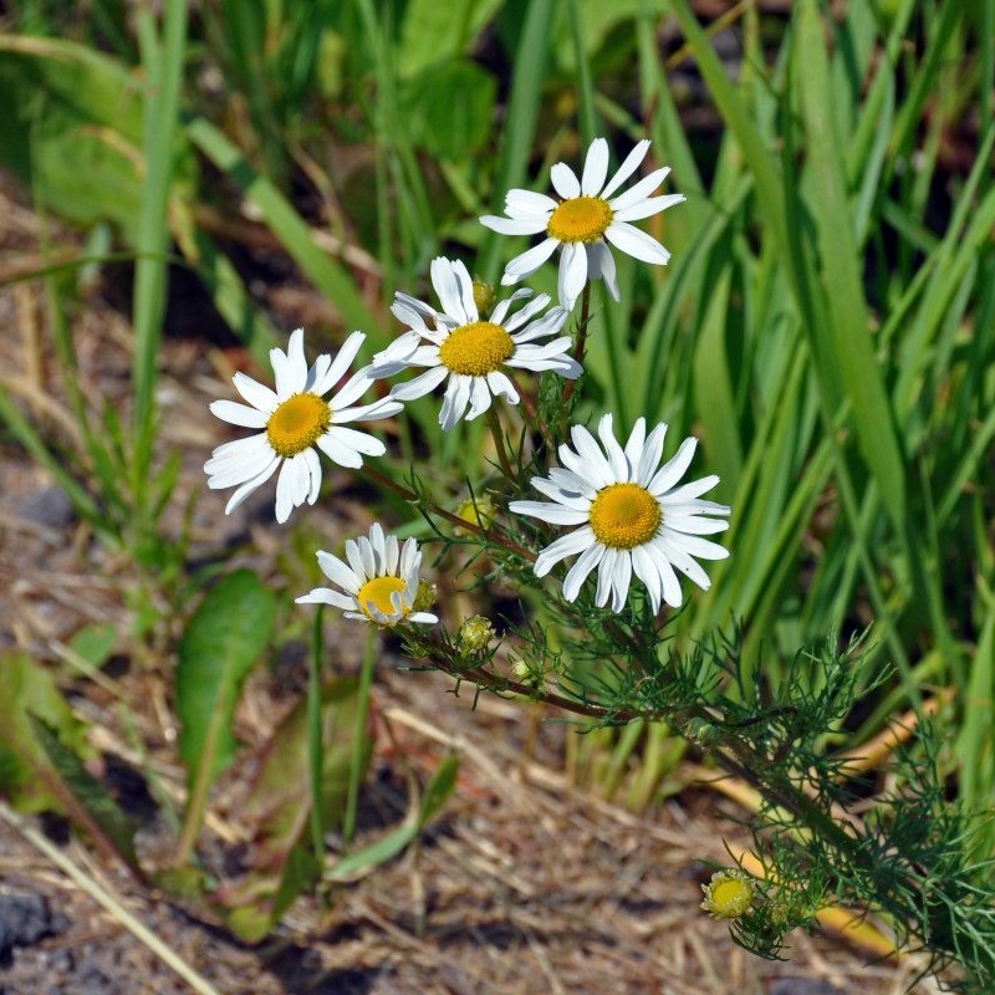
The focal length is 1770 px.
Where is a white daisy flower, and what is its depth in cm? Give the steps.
Pixel: (627, 516)
Opposite edges: (549, 472), (725, 557)
Apparent span = √((725 - 549)² + (557 - 472)²) = 195 px
Physical span ≈ 3.3 cm
Distance = focal length × physical span / apparent span = 1770 × 3.3 / 195 = 30.0 cm
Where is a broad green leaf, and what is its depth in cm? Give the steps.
Pixel: (291, 810)
Opposite edges: (244, 938), (345, 678)
Apparent span = √((345 - 244)² + (938 - 678)²) = 279 px
Physical span ≈ 6.6 cm
Distance = focal length × physical span / apparent span = 1770 × 6.6 / 279 = 41.9 cm
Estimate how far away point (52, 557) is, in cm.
47.9
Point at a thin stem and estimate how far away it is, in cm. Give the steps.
Pixel: (314, 739)
Opposite edges: (317, 611), (320, 866)
Apparent span = √((320 - 317)² + (866 - 611)²) = 255 px
Physical span ≈ 5.5 cm
Distance = focal length × physical span / apparent span = 1770 × 5.5 / 255 = 38.2 cm
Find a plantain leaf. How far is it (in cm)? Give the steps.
Pixel: (219, 671)
Opposite edges: (190, 805), (244, 570)
Apparent span = √((244 - 190)² + (805 - 570)²) = 241 px
Physical span ≈ 5.8 cm
Distance = focal length × physical span / apparent span = 1770 × 5.8 / 241 = 42.6 cm
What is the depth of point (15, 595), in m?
0.468
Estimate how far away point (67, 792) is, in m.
0.398
